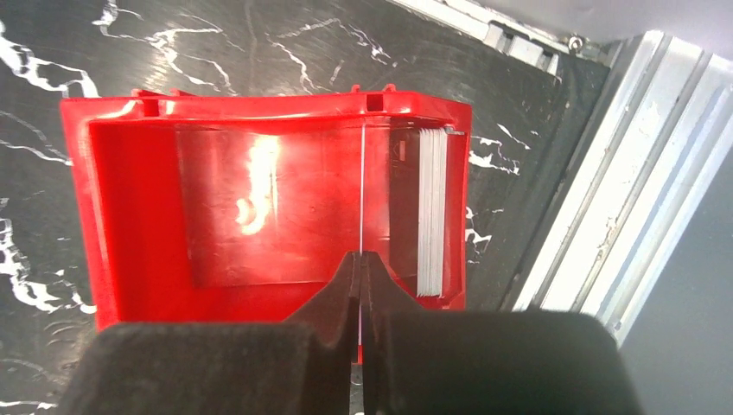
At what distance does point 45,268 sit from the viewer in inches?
9.21

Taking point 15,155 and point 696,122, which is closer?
point 15,155

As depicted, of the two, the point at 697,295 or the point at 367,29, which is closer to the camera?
the point at 367,29

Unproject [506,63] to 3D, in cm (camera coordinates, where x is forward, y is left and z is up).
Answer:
(22.9, -8.6, 9.1)

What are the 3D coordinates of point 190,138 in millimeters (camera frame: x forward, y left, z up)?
(202, 96, 39)

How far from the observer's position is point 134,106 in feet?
0.445

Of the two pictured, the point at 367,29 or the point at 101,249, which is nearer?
the point at 101,249

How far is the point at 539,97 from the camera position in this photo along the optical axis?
0.234 meters

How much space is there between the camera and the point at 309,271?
21.1 centimetres

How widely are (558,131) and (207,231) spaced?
0.236m

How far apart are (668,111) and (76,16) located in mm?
364

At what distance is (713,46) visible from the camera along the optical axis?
225 mm

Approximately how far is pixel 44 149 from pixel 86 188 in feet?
0.363

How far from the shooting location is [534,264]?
0.850 ft

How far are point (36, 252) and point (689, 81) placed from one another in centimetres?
42.7

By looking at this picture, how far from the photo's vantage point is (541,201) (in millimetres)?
259

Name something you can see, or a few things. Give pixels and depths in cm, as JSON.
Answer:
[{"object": "aluminium rail", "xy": [622, 199], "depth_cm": 25.1}, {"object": "red bin", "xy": [260, 107], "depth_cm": 13.5}]

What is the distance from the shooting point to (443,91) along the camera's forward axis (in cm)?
22.9
